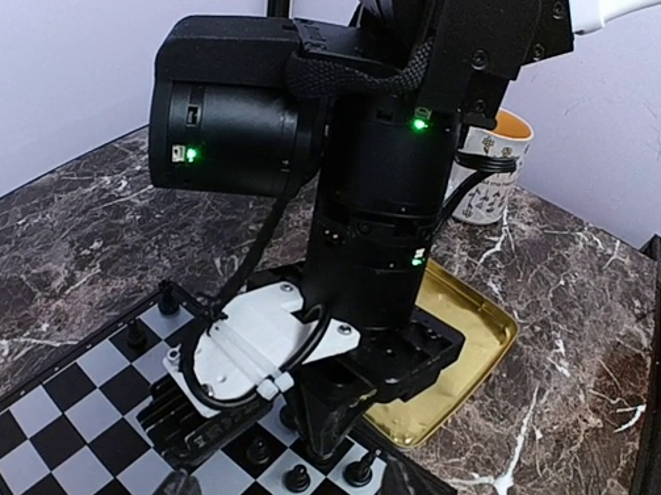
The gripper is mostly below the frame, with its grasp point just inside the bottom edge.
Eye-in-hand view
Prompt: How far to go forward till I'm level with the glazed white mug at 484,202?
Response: Approximately 38cm.

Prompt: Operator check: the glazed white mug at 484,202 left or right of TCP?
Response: Pretty sure it's right.

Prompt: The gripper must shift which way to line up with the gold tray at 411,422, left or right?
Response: Right, judging by the image.

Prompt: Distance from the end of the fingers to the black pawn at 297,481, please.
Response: That's about 18cm.

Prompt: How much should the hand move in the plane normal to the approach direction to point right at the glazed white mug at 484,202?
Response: You'd move 22cm right and 5cm down.

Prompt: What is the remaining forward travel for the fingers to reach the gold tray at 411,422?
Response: Estimated 17cm.

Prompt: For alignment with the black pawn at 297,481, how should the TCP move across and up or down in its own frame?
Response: Move 1cm right and 14cm down.

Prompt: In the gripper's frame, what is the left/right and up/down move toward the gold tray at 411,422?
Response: Move 9cm right and 15cm down.

